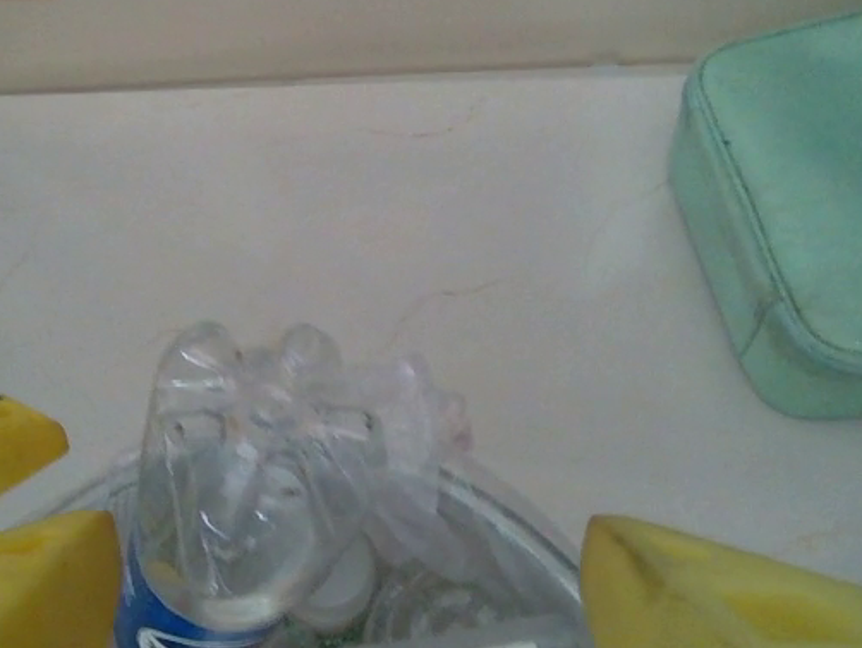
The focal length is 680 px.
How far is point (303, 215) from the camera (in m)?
0.625
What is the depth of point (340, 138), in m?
0.656
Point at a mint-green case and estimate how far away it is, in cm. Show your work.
Location: (783, 150)
Endpoints: (783, 31), (783, 409)
Apparent size = 409 - 31 = 378 px
True size ~ 25.8 cm
Depth = focal length * true size / apparent size = 680 * 25.8 / 378 = 46.4 cm
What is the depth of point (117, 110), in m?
0.771
